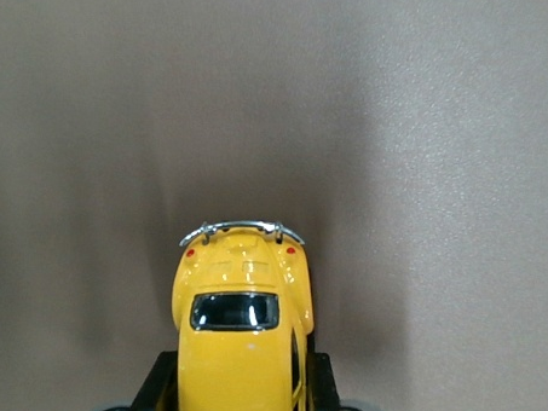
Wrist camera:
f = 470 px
Q1. Between the car @ (241, 377) and the spot at (63, 65), what's the distance in centimeters?
A1. ~11.3 centimeters

Q2. Range to the spot at (99, 10) in centimeters?
A2. ~14.7 centimeters

Q3. So how far away from us is the car @ (241, 377) in this picture in centimeters?
A3. ~13.5 centimeters

Q4. Guess how far the spot at (225, 409) is from the lens. Answer in centimeters.
A4. ~13.5 centimeters

Q5. How far away from the viewer does the spot at (257, 24) sit in centimeters?
A5. ~14.3 centimeters

Q6. Tell me the distance from the camera to the spot at (433, 143). Answer in centimeters.
A6. ~14.4 centimeters

Q7. What is the Euclidean distance between the spot at (433, 143) and the spot at (99, 10) in centimeters?
A7. ~11.3 centimeters

